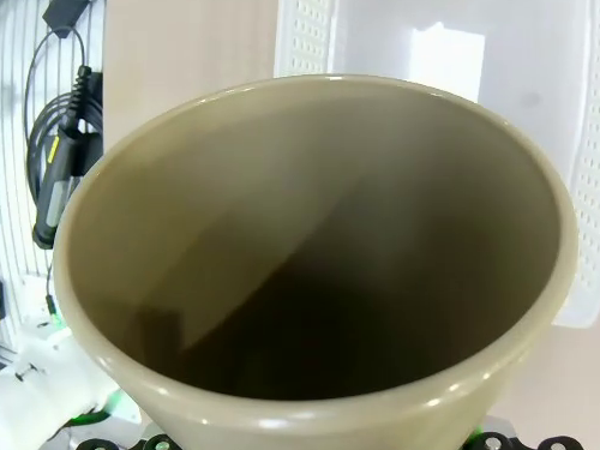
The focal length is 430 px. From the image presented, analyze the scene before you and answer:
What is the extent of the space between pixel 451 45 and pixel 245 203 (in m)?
0.23

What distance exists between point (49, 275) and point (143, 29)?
0.41m

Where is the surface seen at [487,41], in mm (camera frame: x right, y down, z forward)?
(127, -128, 264)

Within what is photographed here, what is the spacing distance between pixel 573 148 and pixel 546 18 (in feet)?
0.31

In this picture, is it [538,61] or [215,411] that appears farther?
[538,61]

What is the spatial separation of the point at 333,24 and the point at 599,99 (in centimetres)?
19.9

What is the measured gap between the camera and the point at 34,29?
1.752 feet

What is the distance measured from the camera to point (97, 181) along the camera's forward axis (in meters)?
0.08

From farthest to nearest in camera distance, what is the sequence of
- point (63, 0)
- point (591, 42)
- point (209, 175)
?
point (63, 0) > point (591, 42) > point (209, 175)

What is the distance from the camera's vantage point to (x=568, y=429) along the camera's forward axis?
0.31 metres

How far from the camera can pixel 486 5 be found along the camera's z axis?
10.15 inches

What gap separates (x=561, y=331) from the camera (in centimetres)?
29.6

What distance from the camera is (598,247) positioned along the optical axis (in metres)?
0.22

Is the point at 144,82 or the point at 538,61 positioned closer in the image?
the point at 538,61

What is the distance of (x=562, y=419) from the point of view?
31.1 cm

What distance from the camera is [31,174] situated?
22.86 inches

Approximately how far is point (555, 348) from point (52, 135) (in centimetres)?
64.3

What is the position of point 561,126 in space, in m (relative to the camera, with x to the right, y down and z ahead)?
(0.181, -0.071, 0.263)

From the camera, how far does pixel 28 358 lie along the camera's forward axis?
502 millimetres

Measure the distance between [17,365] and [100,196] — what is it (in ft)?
1.86

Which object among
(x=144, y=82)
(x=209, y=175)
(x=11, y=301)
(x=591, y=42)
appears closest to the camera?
(x=209, y=175)

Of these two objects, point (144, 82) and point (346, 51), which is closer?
point (346, 51)

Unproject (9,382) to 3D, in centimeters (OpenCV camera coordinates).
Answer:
(-38.4, 19.8, 45.6)
